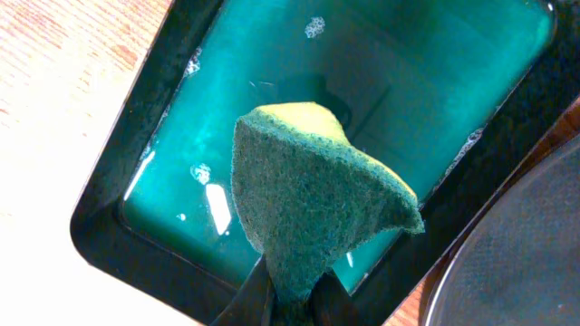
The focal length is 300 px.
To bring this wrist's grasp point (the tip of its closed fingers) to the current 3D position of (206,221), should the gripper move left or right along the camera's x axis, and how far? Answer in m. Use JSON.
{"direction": "left", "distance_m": 0.058}

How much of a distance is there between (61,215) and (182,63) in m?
0.143

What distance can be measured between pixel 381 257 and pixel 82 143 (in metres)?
0.216

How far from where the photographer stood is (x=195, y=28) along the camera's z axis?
0.529 feet

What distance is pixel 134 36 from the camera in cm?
17.8

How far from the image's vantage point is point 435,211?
0.184m

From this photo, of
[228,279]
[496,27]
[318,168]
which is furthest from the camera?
[228,279]

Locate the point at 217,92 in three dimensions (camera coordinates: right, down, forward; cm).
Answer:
(-4.6, -4.4, 18.2)

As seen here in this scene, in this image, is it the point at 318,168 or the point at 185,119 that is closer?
the point at 318,168

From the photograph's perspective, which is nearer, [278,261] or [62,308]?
[278,261]

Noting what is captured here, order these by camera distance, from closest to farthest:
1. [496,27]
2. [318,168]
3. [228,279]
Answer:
1. [318,168]
2. [496,27]
3. [228,279]

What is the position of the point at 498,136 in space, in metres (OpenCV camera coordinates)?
(0.121, -0.016, 0.171)

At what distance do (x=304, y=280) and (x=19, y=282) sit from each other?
26.3 cm

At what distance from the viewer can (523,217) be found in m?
0.195

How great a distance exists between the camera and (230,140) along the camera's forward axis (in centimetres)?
18.9

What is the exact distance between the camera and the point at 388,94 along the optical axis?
0.180 metres

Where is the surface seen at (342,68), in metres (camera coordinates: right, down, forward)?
(0.030, -0.057, 0.177)

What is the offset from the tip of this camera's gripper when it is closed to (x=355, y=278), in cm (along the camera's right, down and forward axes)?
(4.5, 4.7, 10.9)

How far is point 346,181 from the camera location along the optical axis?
2.71 inches

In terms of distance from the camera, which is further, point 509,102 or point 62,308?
point 62,308

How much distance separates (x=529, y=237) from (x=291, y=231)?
0.208 meters

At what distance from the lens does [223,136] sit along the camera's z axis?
189 millimetres

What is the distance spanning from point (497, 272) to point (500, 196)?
0.057 meters

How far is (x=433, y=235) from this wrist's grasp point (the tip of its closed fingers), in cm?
11.8

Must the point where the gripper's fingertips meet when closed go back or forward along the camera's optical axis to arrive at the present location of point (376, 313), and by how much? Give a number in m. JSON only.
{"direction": "forward", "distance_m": 0.086}

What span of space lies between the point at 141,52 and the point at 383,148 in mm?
162

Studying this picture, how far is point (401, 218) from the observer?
74 mm
